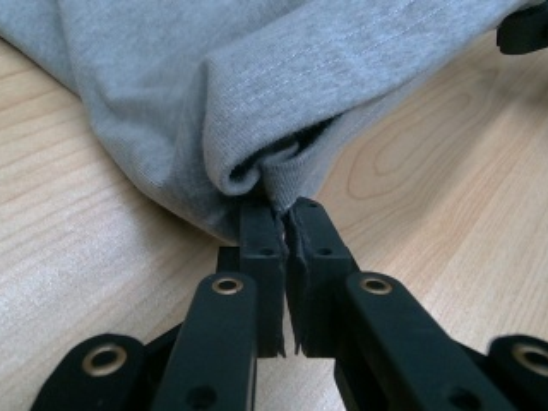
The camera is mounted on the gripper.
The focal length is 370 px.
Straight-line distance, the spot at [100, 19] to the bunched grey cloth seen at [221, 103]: 2.9 inches.
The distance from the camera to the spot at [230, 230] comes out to 4.1 inches.
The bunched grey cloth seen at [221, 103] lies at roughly 3.3 inches from the camera.
